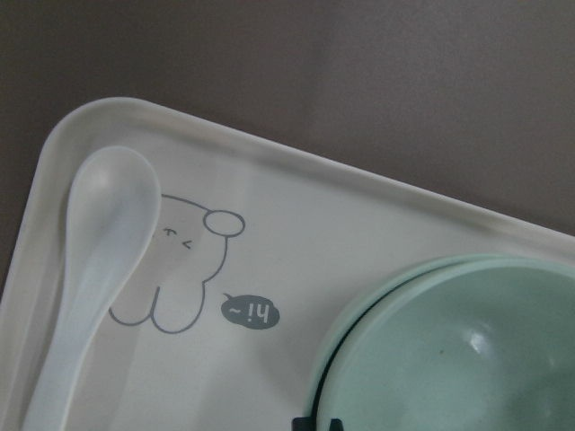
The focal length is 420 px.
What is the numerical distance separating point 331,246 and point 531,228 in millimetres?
107

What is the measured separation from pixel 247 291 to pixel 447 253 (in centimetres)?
10.5

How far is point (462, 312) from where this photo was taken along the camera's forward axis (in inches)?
7.52

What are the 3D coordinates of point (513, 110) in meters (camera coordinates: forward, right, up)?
(0.219, 0.118, 0.056)

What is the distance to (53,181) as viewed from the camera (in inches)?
7.00

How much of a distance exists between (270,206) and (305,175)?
2.2cm

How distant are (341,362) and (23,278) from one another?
5.50 inches

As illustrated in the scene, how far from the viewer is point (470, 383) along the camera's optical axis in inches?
7.81

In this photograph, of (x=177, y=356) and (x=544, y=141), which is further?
(x=544, y=141)

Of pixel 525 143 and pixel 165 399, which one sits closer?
pixel 165 399

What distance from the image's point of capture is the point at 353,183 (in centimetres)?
20.3

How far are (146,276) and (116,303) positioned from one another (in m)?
0.018

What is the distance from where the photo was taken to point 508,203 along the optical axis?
22.2 centimetres

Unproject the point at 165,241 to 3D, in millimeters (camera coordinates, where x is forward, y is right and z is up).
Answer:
(192, -56, -11)

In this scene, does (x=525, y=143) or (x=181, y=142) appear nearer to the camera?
(x=181, y=142)

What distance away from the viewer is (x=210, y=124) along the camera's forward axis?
18.7cm

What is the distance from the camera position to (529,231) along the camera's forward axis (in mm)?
219

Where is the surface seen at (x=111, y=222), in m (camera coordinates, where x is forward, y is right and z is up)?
(0.178, -0.075, -0.002)

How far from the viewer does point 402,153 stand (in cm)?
21.0

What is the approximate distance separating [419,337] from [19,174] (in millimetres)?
192

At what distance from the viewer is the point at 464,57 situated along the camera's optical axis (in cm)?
21.2
